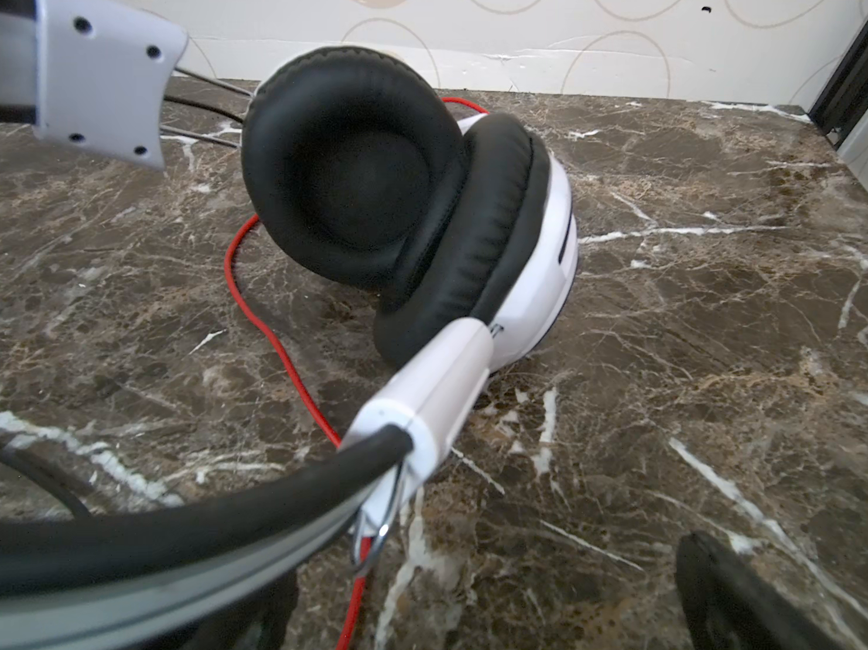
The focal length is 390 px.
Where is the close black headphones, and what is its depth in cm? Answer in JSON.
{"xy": [437, 184], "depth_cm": 13.7}
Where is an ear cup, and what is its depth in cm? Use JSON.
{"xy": [444, 286], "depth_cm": 12.2}
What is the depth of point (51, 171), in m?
0.273
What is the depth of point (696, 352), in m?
0.197
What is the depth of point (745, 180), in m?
0.280
